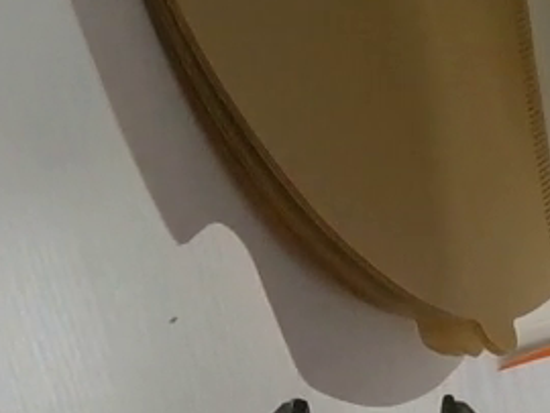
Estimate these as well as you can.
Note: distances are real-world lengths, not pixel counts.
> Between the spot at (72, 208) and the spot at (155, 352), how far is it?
5.2 cm
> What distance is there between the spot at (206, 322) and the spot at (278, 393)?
3.2 cm
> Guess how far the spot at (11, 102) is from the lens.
25.2 cm
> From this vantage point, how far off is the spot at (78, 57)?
24.4 cm
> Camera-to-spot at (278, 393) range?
25.6 cm
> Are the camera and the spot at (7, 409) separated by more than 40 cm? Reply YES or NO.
NO
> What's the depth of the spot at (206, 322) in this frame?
25.6 cm
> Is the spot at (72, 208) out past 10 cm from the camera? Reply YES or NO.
YES
